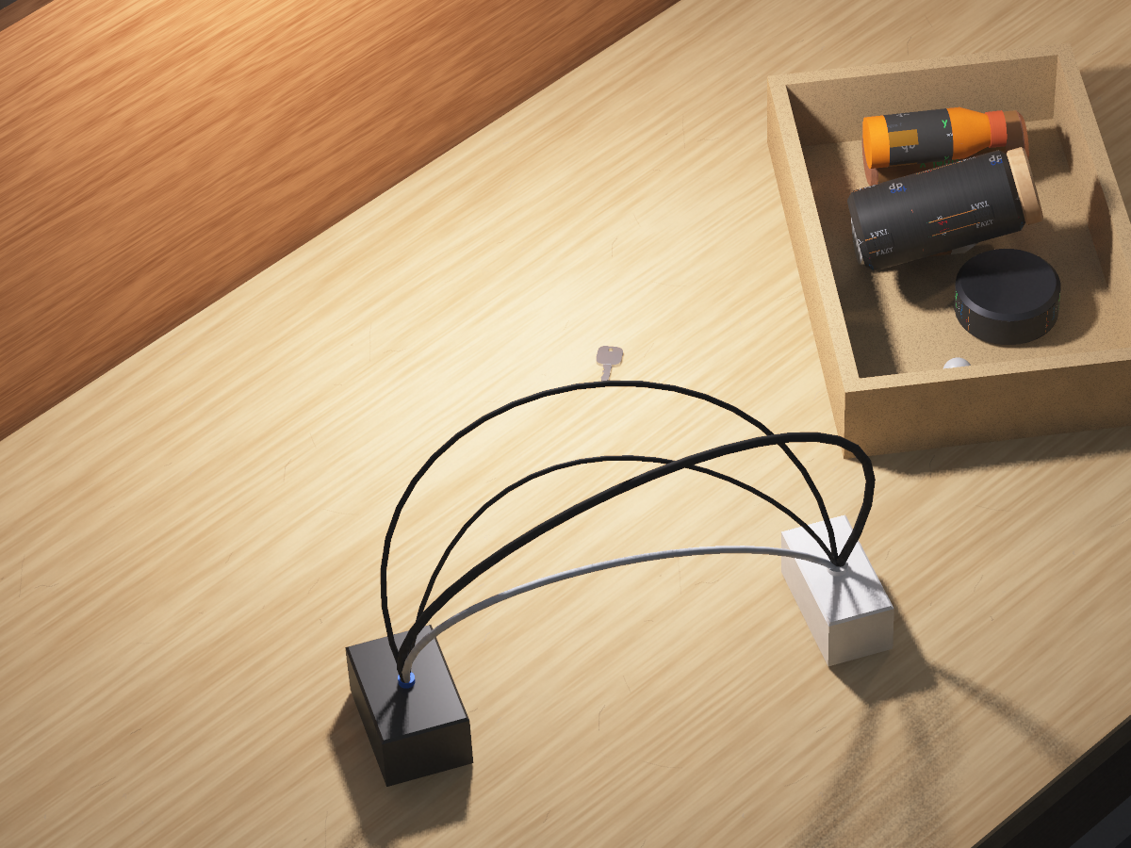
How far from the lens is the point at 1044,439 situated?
3.011 meters

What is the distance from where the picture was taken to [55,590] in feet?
9.644

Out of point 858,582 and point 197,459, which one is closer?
point 858,582

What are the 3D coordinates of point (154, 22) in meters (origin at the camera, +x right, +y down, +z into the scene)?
(-0.317, -0.310, 2.933)

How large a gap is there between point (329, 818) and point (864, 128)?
2.570 feet

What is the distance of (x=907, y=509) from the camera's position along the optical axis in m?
2.964

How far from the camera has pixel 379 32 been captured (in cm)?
313.5

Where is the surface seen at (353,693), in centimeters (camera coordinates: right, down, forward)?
(-15.8, 20.1, 283.8)

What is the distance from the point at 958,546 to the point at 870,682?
0.508ft

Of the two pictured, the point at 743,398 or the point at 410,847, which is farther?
the point at 743,398

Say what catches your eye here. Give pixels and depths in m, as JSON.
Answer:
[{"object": "key", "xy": [609, 359], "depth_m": 3.087}, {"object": "jar", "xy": [944, 208], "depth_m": 3.041}]

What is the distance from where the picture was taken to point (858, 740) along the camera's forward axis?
280.5 cm

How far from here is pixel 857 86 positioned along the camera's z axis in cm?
321.7

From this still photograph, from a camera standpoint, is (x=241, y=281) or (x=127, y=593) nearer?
(x=127, y=593)

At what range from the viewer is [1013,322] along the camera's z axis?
3.058 m

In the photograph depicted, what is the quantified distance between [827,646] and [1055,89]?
64.7 cm

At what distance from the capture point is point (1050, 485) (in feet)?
9.764

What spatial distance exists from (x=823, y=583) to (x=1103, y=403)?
1.003 feet
